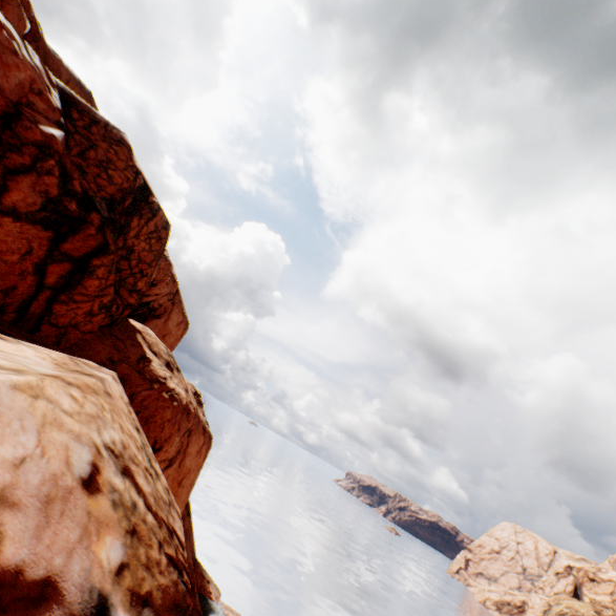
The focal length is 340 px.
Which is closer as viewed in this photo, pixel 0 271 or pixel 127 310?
pixel 0 271

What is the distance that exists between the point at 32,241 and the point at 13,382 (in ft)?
25.2

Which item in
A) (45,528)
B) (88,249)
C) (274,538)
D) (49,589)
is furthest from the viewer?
(274,538)

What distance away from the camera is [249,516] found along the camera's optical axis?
61.0 metres

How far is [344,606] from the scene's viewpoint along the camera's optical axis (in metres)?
46.0

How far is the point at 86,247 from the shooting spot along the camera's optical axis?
444 inches

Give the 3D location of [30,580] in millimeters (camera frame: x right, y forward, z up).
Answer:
(-2401, 2890, -2369)

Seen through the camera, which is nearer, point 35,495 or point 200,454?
point 35,495

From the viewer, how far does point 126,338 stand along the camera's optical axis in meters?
16.0

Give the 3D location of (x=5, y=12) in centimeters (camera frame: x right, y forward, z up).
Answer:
(-1490, 1705, 1457)

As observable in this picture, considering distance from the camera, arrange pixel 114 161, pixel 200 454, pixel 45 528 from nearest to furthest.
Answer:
pixel 45 528
pixel 114 161
pixel 200 454

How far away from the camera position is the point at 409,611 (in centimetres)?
5852

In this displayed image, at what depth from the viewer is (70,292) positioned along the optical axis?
38.4ft

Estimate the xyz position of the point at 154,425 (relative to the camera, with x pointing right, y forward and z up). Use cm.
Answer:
(-709, 1553, -546)

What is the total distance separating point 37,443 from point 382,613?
67.2 m

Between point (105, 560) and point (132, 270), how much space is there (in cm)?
1383

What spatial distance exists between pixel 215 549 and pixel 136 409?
37.3 m

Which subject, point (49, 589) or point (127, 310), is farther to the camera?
point (127, 310)

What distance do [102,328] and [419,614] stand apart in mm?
76637

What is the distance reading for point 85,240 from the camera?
1115 centimetres

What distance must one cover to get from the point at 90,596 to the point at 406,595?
8703cm

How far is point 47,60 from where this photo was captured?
2196cm

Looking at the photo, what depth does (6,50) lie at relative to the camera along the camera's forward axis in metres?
8.44
